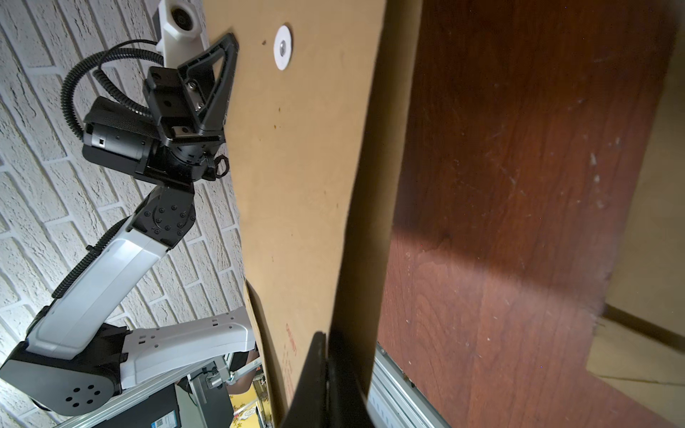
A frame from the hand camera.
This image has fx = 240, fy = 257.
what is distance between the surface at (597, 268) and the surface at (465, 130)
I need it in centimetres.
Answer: approximately 8.7 cm
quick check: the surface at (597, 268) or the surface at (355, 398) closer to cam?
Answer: the surface at (355, 398)
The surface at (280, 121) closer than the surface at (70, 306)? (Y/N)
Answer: Y
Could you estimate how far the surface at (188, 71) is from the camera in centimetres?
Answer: approximately 25.0 cm
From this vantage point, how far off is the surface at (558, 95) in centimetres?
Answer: approximately 10.4 cm
